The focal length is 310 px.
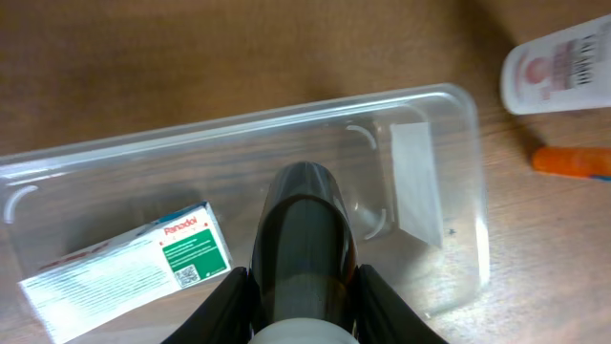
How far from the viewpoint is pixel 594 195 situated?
329 millimetres

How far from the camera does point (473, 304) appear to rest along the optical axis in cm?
31.1

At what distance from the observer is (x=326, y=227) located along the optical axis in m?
0.096

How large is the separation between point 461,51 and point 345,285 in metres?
0.274

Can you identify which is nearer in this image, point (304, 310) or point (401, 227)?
point (304, 310)

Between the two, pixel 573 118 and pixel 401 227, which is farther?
pixel 573 118

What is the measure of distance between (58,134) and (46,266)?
92 mm

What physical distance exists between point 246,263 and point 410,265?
0.497ft

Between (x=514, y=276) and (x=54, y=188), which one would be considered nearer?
(x=54, y=188)

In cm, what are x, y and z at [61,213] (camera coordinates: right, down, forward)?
(-18.0, 3.0, 22.6)

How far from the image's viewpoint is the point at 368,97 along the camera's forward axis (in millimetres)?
165

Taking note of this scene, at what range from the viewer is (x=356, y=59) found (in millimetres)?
261

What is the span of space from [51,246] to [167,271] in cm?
9.6

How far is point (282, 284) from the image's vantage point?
8.0cm

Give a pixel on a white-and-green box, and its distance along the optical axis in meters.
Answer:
(125, 272), 0.205 meters

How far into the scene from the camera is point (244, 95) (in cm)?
24.5

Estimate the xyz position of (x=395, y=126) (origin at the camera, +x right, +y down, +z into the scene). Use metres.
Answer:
(0.072, -0.037, 0.250)

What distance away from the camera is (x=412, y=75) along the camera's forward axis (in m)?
0.273
